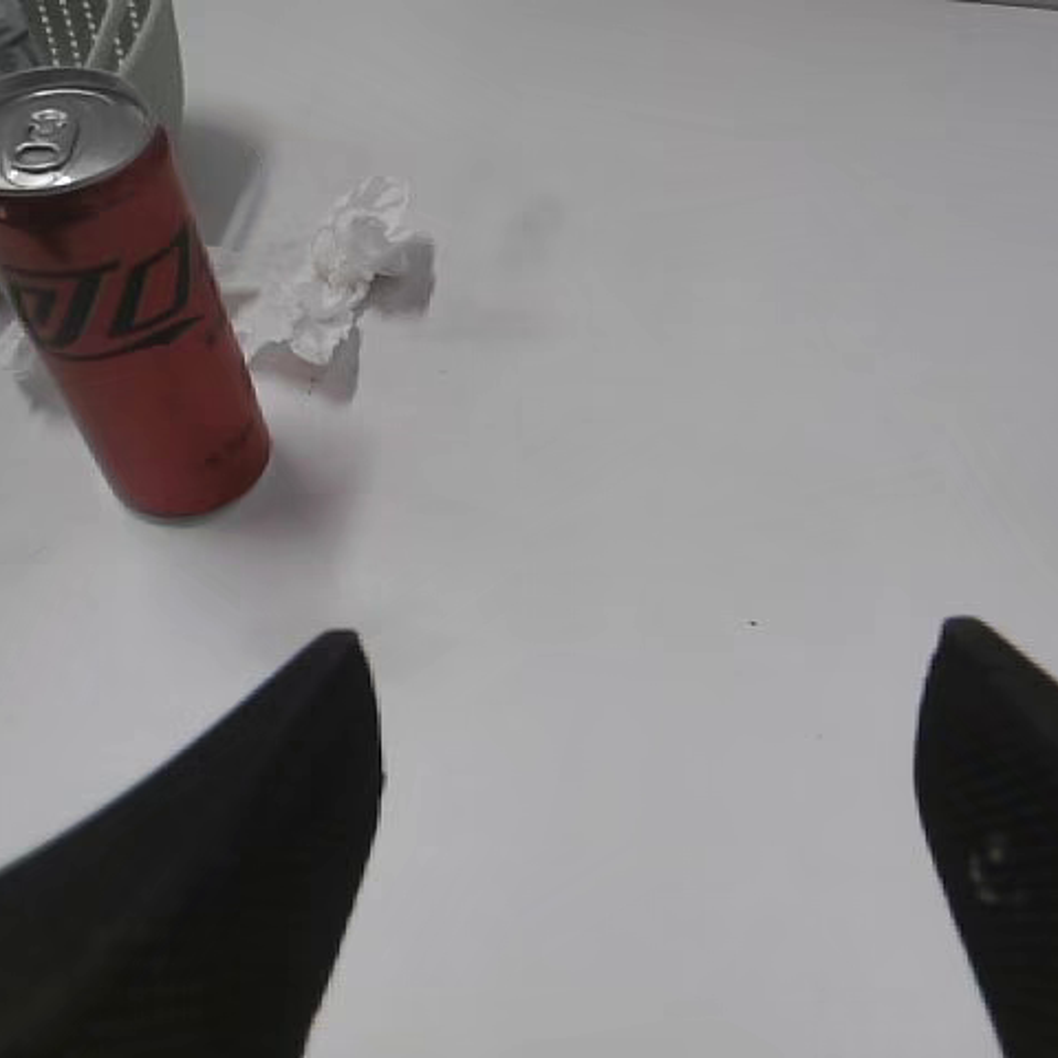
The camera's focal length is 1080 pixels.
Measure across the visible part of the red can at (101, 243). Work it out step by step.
Actual span: about 14.6 cm
Opposite edges: (12, 75), (237, 498)
Apparent span = sqrt((237 - 12)^2 + (498 - 75)^2) = 479 px
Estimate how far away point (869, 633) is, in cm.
37.3
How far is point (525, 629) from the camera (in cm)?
36.3
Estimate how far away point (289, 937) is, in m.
0.095
